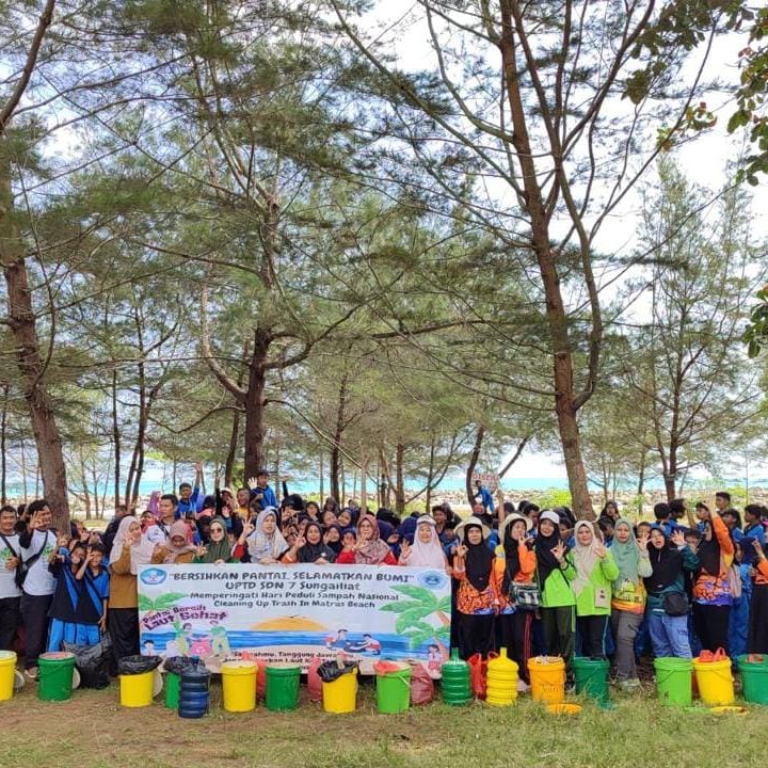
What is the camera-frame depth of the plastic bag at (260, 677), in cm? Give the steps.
Edge pixels: (241, 652), (263, 698)
Real size across the line of sight: about 38.8 cm
Size in the image = sqrt((263 - 241)^2 + (698 - 652)^2) = 51 px
Focal length: about 820 px
Depth = focal length * real size / size in the image = 820 * 38.8 / 51 = 623.8 cm
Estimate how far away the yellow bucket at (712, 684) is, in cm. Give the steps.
Edge pixels: (714, 658), (714, 706)
Real size across the line of sight: about 34.0 cm
Size in the image = 706 - 658 = 48 px
Depth = focal length * real size / size in the image = 820 * 34.0 / 48 = 580.8 cm
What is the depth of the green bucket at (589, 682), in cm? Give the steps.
Edge pixels: (600, 658), (600, 706)
Real size across the line of sight: about 34.8 cm
Size in the image = 706 - 658 = 48 px
Depth = focal length * real size / size in the image = 820 * 34.8 / 48 = 594.5 cm
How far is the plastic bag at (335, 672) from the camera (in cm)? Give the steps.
Edge pixels: (319, 677), (355, 662)
Real size across the line of sight: about 28.3 cm
Size in the image = sqrt((355 - 319)^2 + (677 - 662)^2) = 39 px
Depth = focal length * real size / size in the image = 820 * 28.3 / 39 = 595.0 cm
